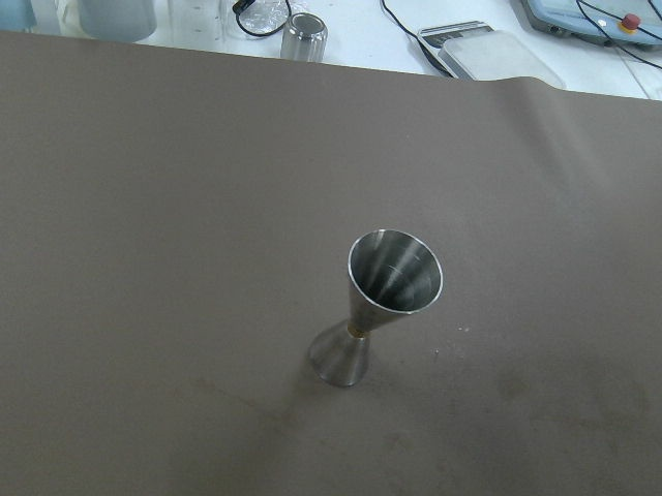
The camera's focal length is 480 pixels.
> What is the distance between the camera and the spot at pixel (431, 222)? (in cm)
41.0 centimetres
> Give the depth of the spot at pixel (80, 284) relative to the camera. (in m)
0.319 metres
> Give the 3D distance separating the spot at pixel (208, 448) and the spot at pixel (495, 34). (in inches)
27.9 inches
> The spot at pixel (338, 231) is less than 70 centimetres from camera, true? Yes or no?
yes
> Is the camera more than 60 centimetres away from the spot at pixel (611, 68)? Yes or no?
yes
